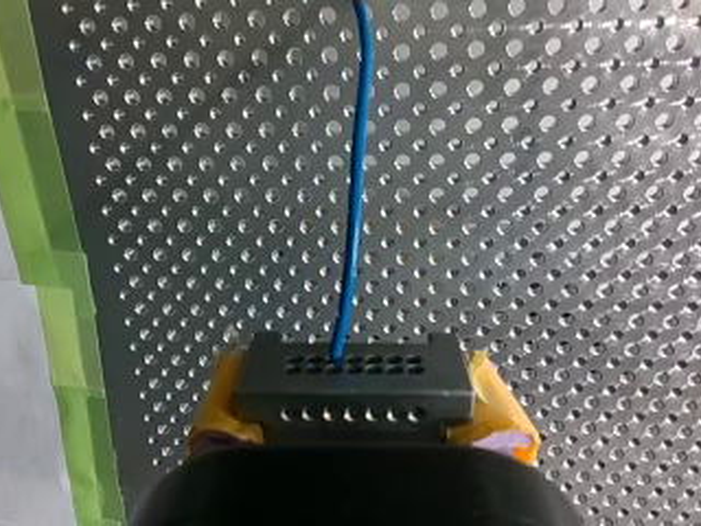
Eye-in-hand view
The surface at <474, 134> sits 37.5 centimetres from the camera.
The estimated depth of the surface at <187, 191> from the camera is 41.2 centimetres.
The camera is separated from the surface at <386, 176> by 39.4 centimetres.
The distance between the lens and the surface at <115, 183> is 41.6 centimetres.
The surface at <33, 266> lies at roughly 44.8 centimetres from the camera.
